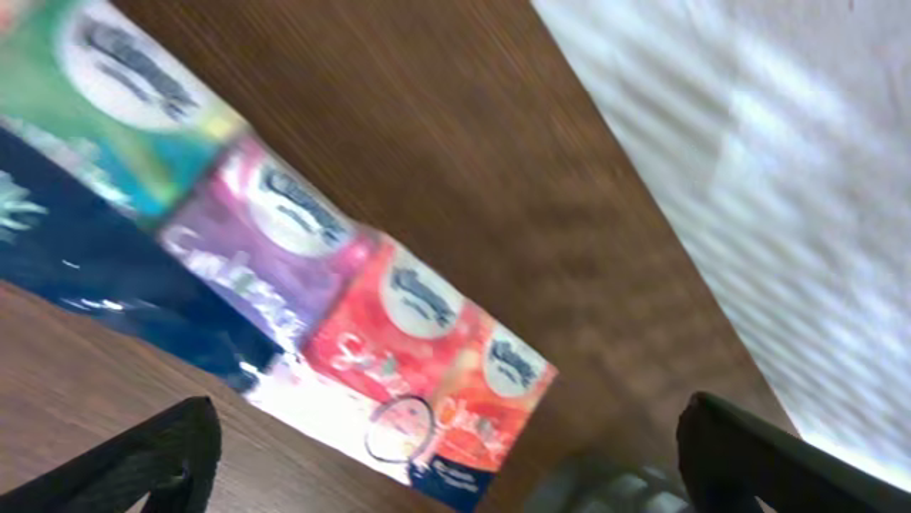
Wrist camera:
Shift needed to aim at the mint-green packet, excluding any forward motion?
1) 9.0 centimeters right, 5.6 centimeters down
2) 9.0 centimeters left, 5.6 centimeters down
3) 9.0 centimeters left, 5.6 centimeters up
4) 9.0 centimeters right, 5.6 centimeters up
3
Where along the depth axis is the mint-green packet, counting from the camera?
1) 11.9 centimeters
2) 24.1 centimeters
1
